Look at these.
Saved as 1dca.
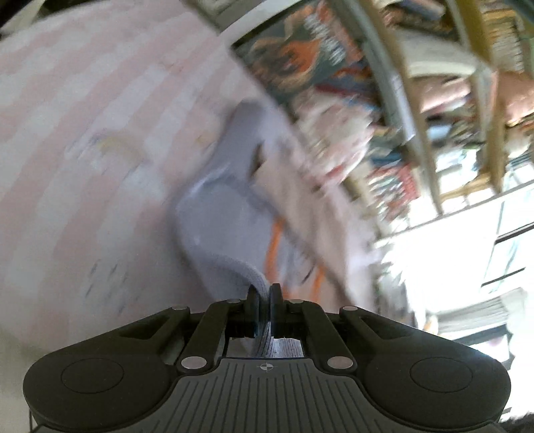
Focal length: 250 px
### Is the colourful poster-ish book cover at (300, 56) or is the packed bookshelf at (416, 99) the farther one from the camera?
The packed bookshelf.

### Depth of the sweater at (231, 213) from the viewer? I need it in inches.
11.0 in.

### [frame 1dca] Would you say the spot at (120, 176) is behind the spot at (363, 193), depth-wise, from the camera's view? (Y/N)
N.

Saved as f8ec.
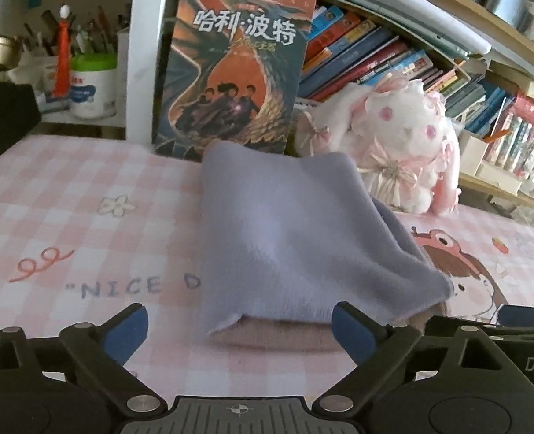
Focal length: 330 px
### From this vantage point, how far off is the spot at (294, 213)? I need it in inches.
10.6 in.

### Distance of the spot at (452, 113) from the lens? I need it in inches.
20.1 in.

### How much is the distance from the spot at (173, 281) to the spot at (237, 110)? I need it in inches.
8.9 in.

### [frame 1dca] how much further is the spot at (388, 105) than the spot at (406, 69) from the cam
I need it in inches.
5.0 in.

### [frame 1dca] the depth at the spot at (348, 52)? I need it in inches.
16.1 in.

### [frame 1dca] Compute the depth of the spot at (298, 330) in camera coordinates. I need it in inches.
3.8 in.

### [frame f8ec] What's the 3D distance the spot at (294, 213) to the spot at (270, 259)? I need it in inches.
2.7 in.

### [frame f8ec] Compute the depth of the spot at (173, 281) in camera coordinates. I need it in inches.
9.6 in.

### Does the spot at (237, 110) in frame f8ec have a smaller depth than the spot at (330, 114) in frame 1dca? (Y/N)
Y.

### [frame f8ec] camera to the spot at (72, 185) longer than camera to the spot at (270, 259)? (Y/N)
Y.

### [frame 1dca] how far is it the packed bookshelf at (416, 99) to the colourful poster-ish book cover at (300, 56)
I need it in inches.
12.6 in.

